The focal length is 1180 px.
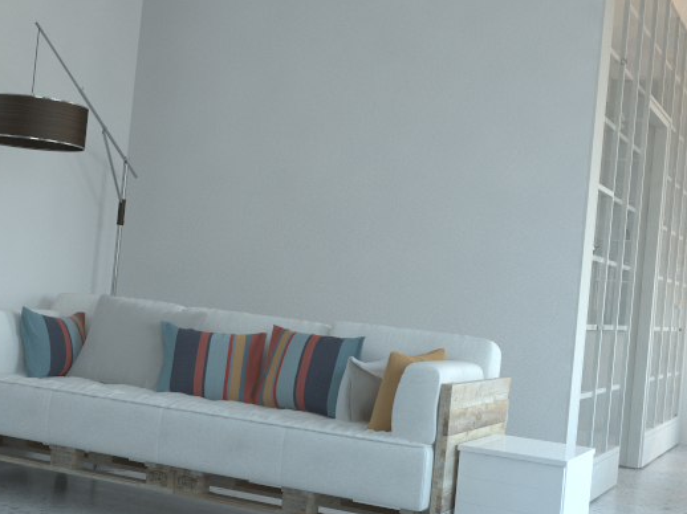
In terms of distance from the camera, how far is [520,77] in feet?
18.8

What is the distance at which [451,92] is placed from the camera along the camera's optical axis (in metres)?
5.85

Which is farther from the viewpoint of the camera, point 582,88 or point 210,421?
point 582,88

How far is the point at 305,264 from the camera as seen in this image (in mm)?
6099

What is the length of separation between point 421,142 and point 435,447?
216 cm

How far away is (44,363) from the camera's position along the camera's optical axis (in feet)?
16.4

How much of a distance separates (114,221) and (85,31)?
1006mm

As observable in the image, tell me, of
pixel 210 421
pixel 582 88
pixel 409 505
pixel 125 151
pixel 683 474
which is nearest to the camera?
pixel 409 505

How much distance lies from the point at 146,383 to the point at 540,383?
1872 mm

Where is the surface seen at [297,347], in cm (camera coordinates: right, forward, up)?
(-19, 479, -37)

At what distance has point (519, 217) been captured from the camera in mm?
5690

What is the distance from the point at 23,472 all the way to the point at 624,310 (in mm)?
3465

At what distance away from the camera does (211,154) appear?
6.35 metres

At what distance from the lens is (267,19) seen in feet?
20.6

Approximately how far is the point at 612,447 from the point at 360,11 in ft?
9.34

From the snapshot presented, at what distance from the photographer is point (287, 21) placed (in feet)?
20.4

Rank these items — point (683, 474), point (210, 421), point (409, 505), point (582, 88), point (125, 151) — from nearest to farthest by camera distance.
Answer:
point (409, 505)
point (210, 421)
point (582, 88)
point (125, 151)
point (683, 474)

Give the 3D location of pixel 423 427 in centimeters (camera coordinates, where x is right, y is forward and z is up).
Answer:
(27, 409, -59)

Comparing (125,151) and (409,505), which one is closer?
(409,505)

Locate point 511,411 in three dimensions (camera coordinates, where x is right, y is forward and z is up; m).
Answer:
(0.79, 5.65, -0.73)

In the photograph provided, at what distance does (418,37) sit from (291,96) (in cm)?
74

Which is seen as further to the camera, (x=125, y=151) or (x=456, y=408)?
(x=125, y=151)

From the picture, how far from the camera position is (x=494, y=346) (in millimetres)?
4708
